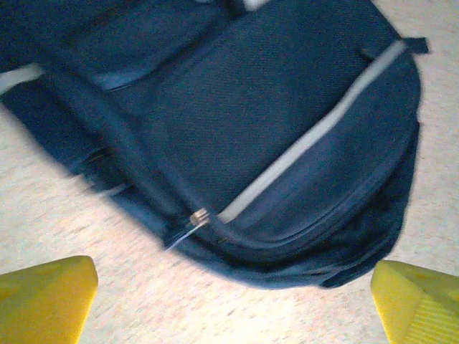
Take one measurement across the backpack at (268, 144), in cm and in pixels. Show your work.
True size ≈ 34.2 cm
Endpoints: (39, 144), (417, 144)
Size in the image = 417 − 39 = 378 px
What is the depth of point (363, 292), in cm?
32.5
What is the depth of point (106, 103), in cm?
20.1
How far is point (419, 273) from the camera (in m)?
0.079
